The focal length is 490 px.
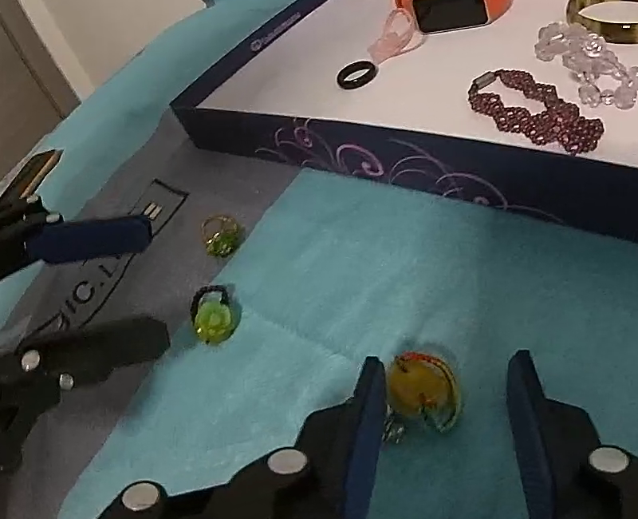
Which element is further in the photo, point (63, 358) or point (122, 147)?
point (122, 147)

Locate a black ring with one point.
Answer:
(357, 74)

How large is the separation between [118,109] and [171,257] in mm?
264

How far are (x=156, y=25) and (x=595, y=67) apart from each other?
84.2cm

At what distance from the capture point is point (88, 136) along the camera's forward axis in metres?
0.410

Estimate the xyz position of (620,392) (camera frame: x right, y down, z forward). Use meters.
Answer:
(0.074, 0.035, 0.103)

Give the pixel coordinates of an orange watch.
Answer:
(452, 5)

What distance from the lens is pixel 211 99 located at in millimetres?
282

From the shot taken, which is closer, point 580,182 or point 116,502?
point 116,502

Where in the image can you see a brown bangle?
(624, 15)

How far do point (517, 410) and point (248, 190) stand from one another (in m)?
0.169

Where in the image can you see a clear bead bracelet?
(588, 65)

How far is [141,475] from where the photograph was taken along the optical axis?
15.6 cm

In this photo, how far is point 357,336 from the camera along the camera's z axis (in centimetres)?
15.3

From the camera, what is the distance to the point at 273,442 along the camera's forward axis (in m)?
0.142

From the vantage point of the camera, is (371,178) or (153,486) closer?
(153,486)

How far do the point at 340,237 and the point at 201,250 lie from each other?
7.1cm

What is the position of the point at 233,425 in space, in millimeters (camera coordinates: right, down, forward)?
(-30, 53, 153)

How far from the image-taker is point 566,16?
8.21 inches

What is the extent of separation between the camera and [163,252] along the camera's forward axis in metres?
0.232

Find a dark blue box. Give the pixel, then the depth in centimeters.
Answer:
(600,192), 12.0 centimeters

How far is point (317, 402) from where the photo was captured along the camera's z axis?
144mm

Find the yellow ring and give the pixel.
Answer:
[420, 393]
